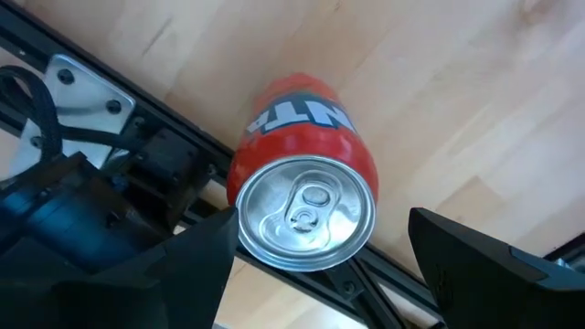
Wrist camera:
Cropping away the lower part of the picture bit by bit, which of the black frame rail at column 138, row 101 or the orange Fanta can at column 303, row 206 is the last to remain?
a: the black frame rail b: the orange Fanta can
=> a: the black frame rail
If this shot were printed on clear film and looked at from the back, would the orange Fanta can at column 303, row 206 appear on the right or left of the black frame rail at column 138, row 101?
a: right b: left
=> b: left
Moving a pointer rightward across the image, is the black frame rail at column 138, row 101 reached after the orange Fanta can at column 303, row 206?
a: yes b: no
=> b: no
